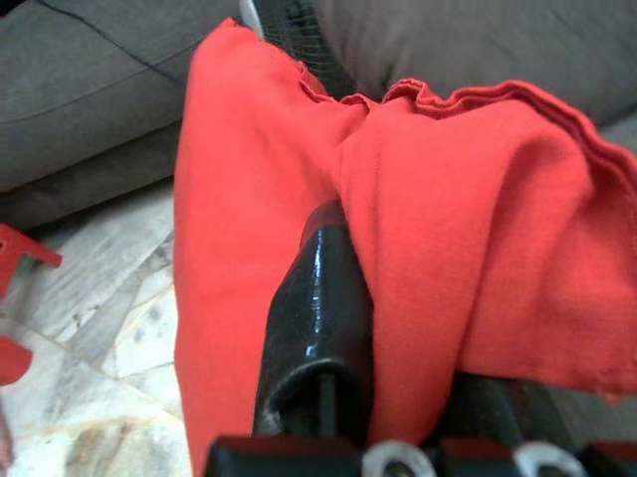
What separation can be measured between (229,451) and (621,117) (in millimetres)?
247

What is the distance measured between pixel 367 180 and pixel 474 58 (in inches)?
6.64

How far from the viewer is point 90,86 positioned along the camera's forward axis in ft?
2.413

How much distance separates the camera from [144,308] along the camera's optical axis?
0.821 meters

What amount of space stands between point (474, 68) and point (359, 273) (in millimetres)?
179

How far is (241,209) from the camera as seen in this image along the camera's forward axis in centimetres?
12.5

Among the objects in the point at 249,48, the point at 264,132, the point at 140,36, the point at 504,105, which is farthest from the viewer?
the point at 140,36

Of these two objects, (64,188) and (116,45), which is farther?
(64,188)

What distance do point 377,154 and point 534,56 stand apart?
17.9cm

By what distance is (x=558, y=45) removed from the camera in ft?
0.637

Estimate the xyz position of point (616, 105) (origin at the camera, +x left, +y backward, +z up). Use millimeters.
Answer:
(-158, -211, 67)

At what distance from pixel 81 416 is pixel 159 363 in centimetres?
16.2

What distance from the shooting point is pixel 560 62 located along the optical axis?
0.197m

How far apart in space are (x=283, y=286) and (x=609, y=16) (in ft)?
0.733

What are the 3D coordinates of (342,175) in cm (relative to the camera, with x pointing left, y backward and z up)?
(-0.5, -7.6, 1.1)

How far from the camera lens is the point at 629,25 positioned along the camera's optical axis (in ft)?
0.636

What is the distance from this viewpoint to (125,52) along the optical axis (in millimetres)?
714

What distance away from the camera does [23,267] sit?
3.336 ft

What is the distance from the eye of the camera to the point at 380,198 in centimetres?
5.9

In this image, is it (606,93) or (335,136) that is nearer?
(335,136)

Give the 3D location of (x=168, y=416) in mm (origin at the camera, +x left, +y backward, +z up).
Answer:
(249, -663, -307)

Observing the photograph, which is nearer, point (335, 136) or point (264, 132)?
point (335, 136)

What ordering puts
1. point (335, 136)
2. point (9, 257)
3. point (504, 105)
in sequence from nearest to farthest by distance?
point (504, 105) < point (335, 136) < point (9, 257)
